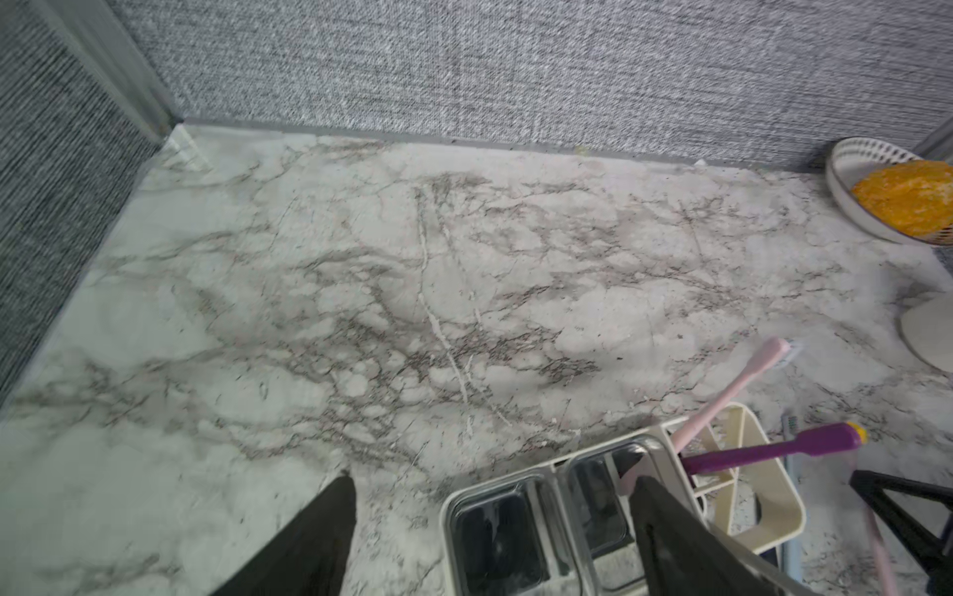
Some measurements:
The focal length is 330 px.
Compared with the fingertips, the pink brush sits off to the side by fifteen centimetres right.
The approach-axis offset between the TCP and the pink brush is nine centimetres.
